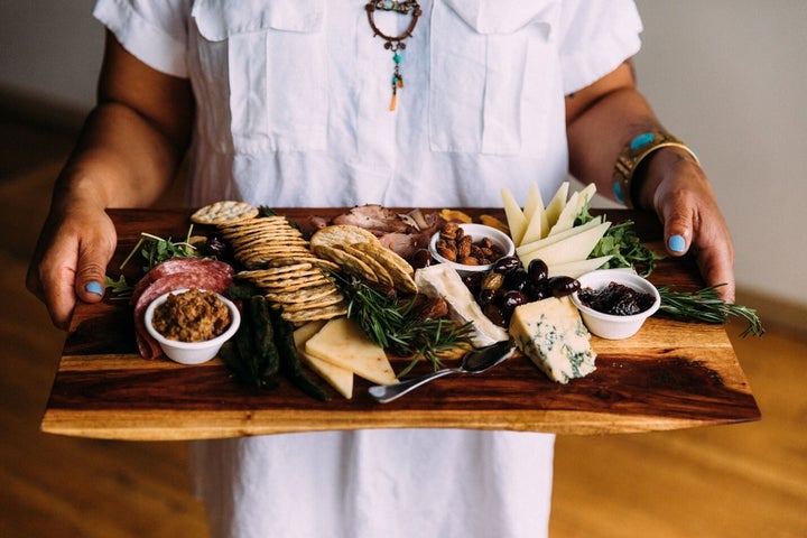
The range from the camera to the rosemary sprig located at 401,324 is 37.9in.
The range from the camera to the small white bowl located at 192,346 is 35.9in.
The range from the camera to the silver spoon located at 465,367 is 36.8in.
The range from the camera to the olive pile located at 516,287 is 39.3in.
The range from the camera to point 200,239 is 41.5in.
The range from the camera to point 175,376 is 36.1in.
